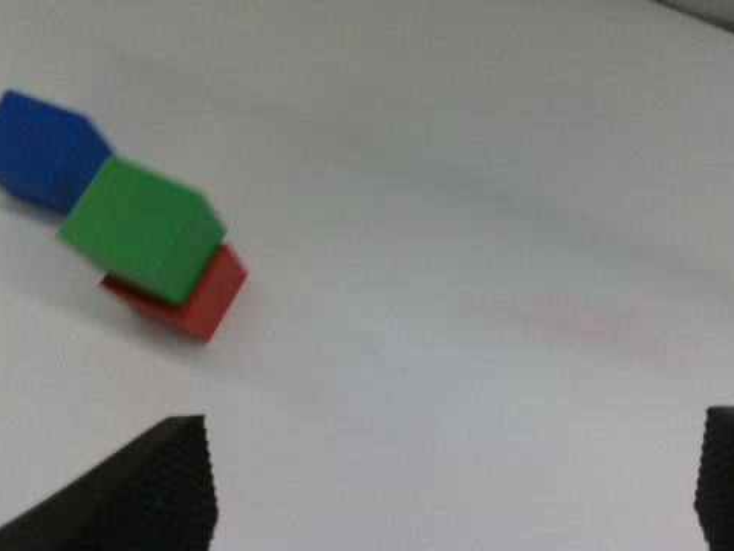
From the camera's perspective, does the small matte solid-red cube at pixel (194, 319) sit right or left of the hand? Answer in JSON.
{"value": "left"}
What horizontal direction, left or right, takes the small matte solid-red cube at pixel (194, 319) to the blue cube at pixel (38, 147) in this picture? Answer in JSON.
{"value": "left"}
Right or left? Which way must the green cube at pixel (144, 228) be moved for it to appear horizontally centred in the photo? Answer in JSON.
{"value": "right"}
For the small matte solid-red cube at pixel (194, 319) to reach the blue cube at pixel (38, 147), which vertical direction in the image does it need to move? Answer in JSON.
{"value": "up"}
